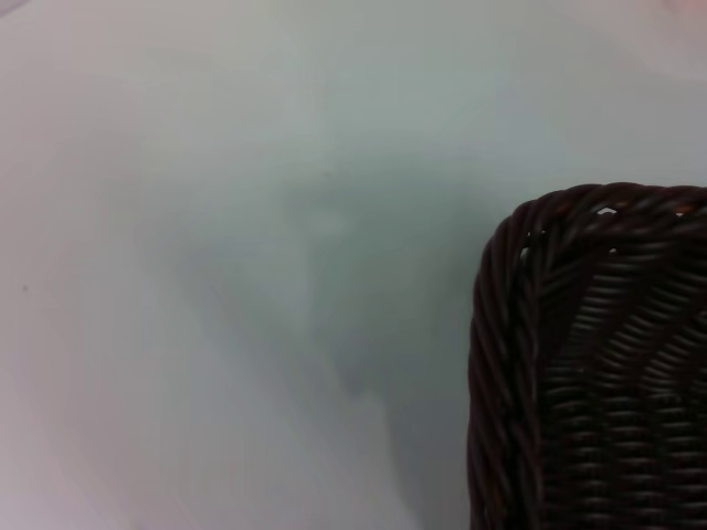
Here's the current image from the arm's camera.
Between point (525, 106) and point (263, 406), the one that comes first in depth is point (263, 406).
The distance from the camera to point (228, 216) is 31.4 cm.
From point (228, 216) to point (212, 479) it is 11.7 cm.
